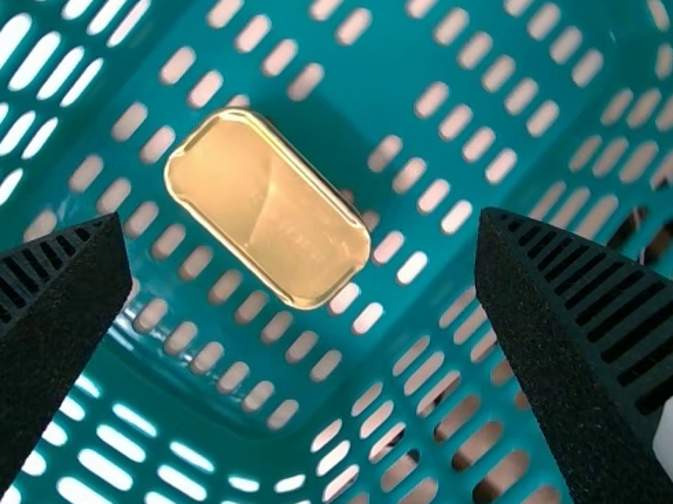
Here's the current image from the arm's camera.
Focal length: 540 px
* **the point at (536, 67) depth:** 278 mm
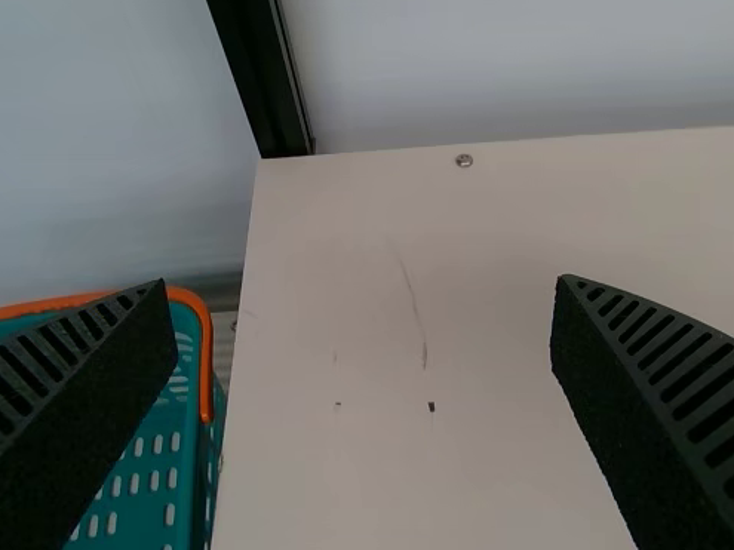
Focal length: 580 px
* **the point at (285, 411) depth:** 362 mm
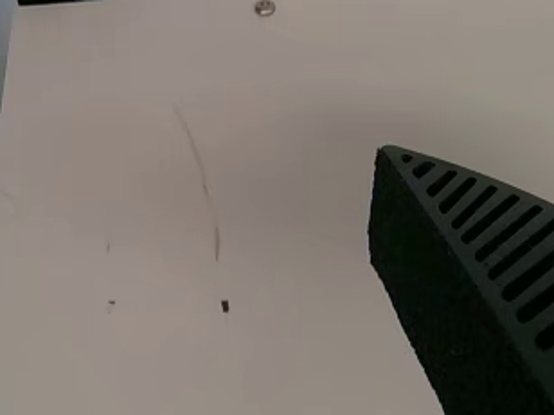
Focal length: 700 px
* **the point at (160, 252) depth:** 372 mm
